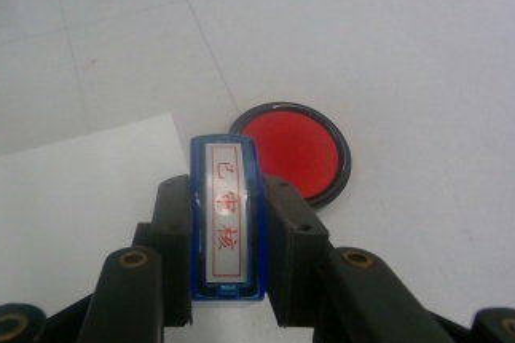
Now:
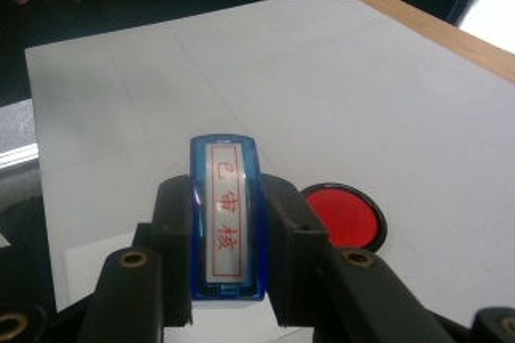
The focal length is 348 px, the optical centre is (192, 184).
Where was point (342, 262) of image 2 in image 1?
on the gripper
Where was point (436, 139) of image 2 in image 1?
[456, 47]
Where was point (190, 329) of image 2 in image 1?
[66, 285]
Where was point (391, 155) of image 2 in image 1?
[387, 67]
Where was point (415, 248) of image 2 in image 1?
[384, 200]
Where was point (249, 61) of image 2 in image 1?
out of view
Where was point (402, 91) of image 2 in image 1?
out of view
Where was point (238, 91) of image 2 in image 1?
out of view
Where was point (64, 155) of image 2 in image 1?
out of view
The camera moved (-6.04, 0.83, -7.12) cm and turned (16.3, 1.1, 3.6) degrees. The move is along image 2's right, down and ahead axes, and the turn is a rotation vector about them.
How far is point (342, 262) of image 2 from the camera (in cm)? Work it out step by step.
Match in image 1: it moves with the camera, so can't triangulate
Depth by eye ≈ 7.0 cm
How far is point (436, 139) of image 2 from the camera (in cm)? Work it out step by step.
Match in image 1: (456, 47)
Lens distortion: small
Corrected for the turn = (456, 47) rotated by (-16.3, -1.1, -3.6) degrees = (422, 139)
Disparity in x = 422 - 436 = -14 px
Pixels from centre = 422 - 192 = 230 px
Depth = (focal length * move right - pixels from centre * move ahead) / disparity = (348 * (-6.04) - 230 * (-7.12)) / (-14) = (-2101.92 - (-1637.6)) / (-14) = -464.32 / (-14) = 33.2 cm
